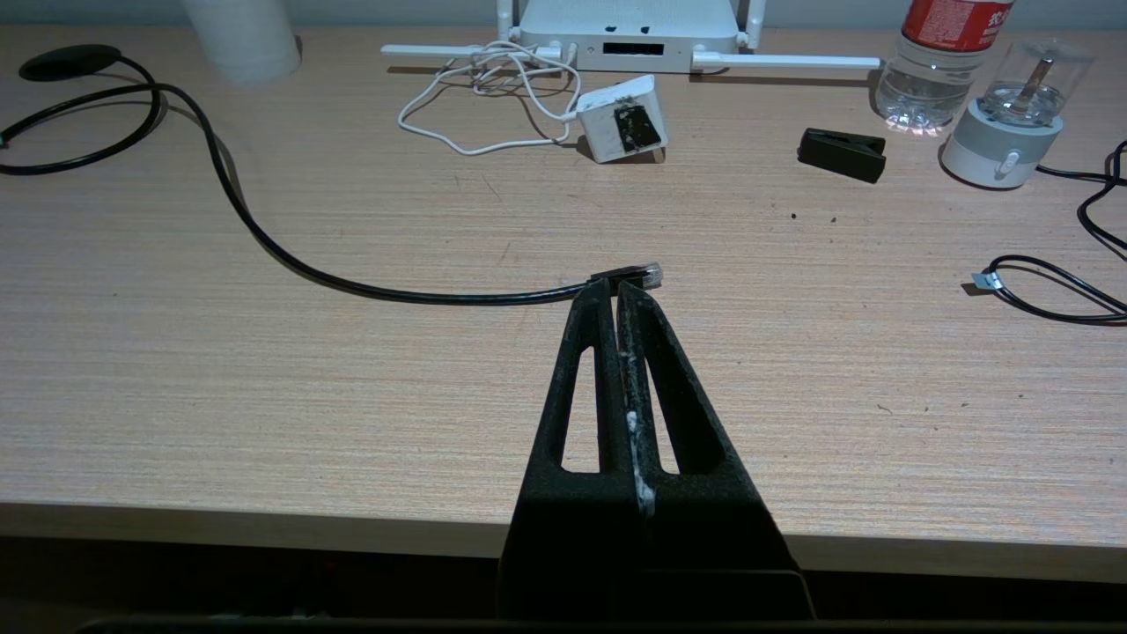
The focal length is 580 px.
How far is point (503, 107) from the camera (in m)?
0.525
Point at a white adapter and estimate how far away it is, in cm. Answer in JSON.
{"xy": [620, 108], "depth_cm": 43.0}
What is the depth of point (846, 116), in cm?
50.8
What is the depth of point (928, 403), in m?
0.308
